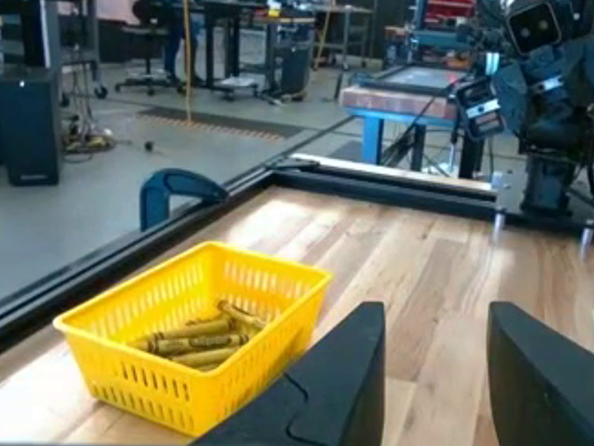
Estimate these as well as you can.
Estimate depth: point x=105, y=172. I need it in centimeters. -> 387.0
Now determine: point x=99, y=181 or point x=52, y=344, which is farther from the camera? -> point x=99, y=181
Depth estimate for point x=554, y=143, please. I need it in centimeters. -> 66.5
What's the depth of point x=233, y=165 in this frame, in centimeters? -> 402.6
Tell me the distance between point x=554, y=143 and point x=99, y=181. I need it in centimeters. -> 338.2
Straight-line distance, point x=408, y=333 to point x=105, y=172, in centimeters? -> 364.4
